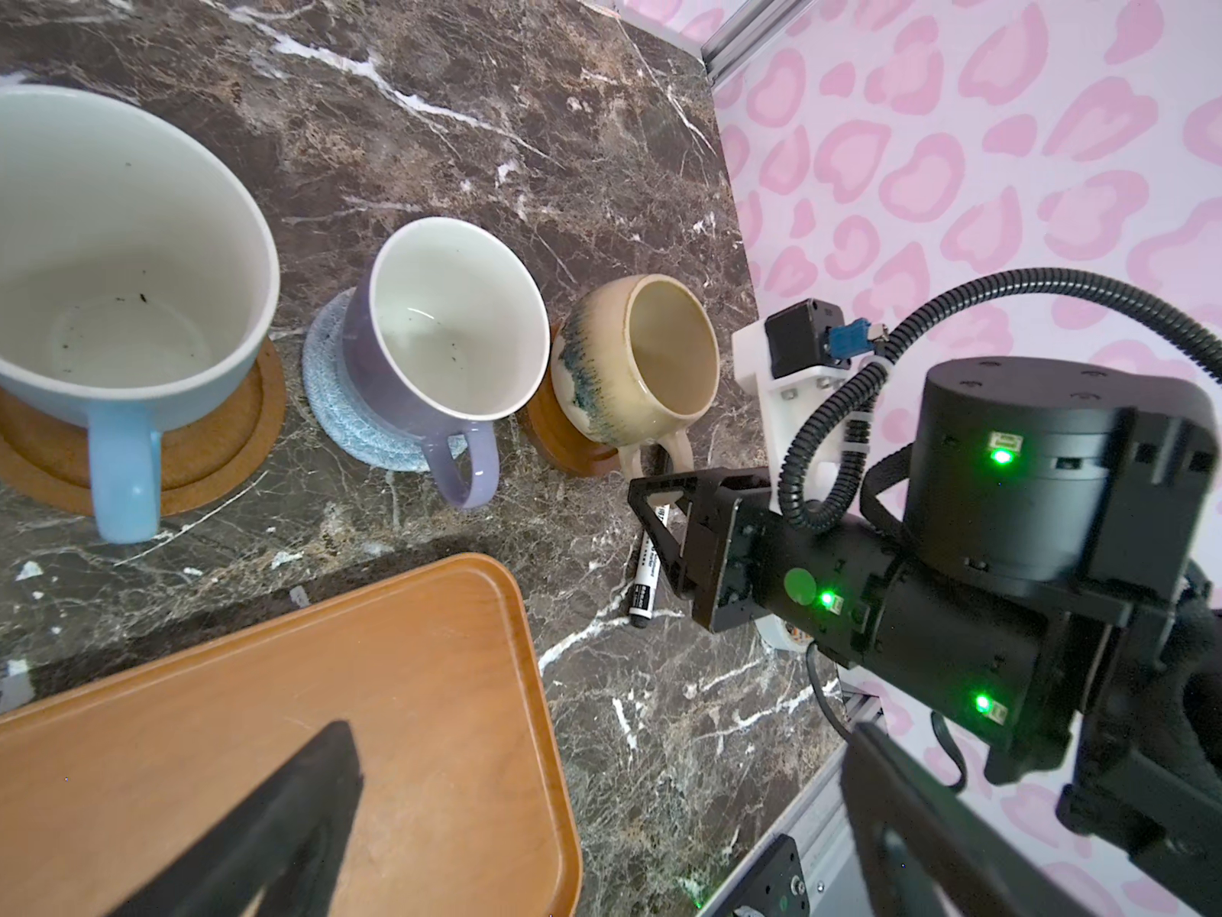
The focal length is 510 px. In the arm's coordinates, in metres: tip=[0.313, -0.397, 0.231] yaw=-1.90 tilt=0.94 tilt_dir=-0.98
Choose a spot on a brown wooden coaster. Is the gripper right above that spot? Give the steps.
Brown wooden coaster: at (27, 447)
Where the gripper would land: (321, 648)
Offset right in the picture ≈ -0.113 m
Offset up in the picture ≈ 0.078 m
Picture right, in the arm's axes = (cos(yaw), sin(yaw)) = (cos(-1.90), sin(-1.90)) = (-0.323, -0.946)
Picture up, in the arm's axes = (-sin(yaw), cos(yaw)) = (0.946, -0.323)
Move = offset right × picture right + offset up × picture up = -0.113 × (-0.323, -0.946) + 0.078 × (0.946, -0.323) = (0.110, 0.082) m
New position = tip + move = (0.313, -0.397) + (0.110, 0.082) = (0.423, -0.315) m
Distance to move = √(0.110² + 0.082²) = 0.137 m
Lined up (within 0.02 m)? 0.137 ≥ 0.02, so no
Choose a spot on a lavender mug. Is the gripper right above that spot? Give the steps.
Lavender mug: at (444, 338)
Where the gripper would land: (321, 648)
Offset right in the picture ≈ 0.045 m
Offset up in the picture ≈ 0.163 m
Picture right, in the arm's axes = (cos(yaw), sin(yaw)) = (cos(-1.90), sin(-1.90)) = (-0.323, -0.946)
Picture up, in the arm's axes = (-sin(yaw), cos(yaw)) = (0.946, -0.323)
Move = offset right × picture right + offset up × picture up = 0.045 × (-0.323, -0.946) + 0.163 × (0.946, -0.323) = (0.140, -0.095) m
New position = tip + move = (0.313, -0.397) + (0.140, -0.095) = (0.453, -0.492) m
Distance to move = √(0.140² + (-0.095)²) = 0.169 m
Lined up (within 0.02 m)? 0.169 ≥ 0.02, so no
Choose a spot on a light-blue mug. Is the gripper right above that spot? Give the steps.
Light-blue mug: at (77, 243)
Where the gripper would land: (321, 648)
Offset right in the picture ≈ -0.107 m
Offset up in the picture ≈ 0.144 m
Picture right, in the arm's axes = (cos(yaw), sin(yaw)) = (cos(-1.90), sin(-1.90)) = (-0.323, -0.946)
Picture up, in the arm's axes = (-sin(yaw), cos(yaw)) = (0.946, -0.323)
Move = offset right × picture right + offset up × picture up = -0.107 × (-0.323, -0.946) + 0.144 × (0.946, -0.323) = (0.171, 0.055) m
New position = tip + move = (0.313, -0.397) + (0.171, 0.055) = (0.484, -0.342) m
Distance to move = √(0.171² + 0.055²) = 0.180 m
Lined up (within 0.02 m)? 0.180 ≥ 0.02, so no
